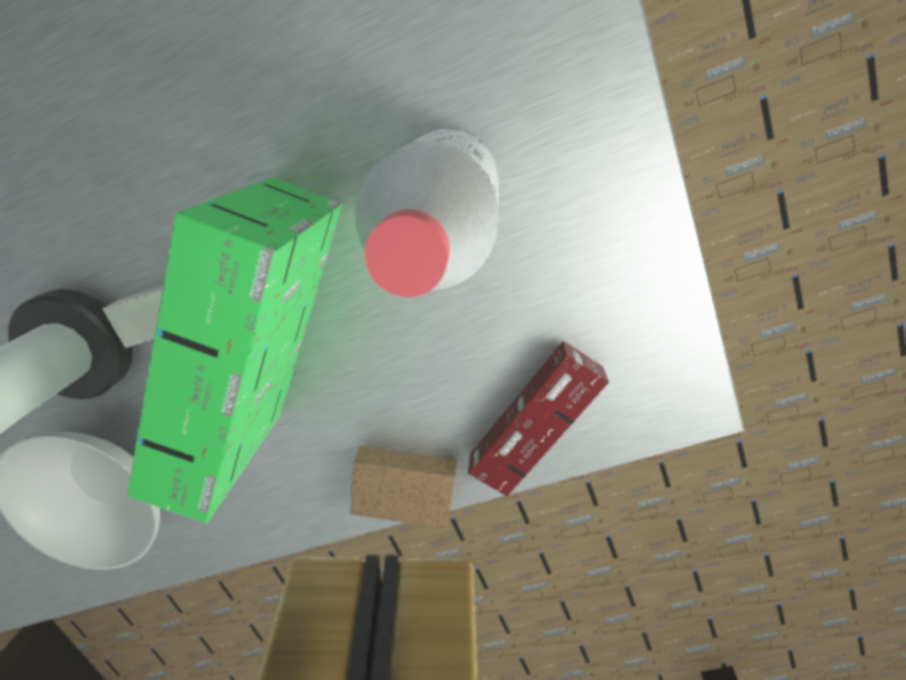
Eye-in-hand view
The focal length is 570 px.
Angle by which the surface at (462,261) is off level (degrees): 64
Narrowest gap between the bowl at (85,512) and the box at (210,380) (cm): 8.0
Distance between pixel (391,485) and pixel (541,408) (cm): 14.3
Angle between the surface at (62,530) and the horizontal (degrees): 51
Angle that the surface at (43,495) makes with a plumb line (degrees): 46
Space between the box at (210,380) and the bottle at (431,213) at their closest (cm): 4.6
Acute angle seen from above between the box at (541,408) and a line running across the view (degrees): 57
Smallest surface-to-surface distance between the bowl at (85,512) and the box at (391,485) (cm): 16.2
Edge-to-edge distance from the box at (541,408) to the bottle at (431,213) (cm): 11.4
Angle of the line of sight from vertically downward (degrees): 24
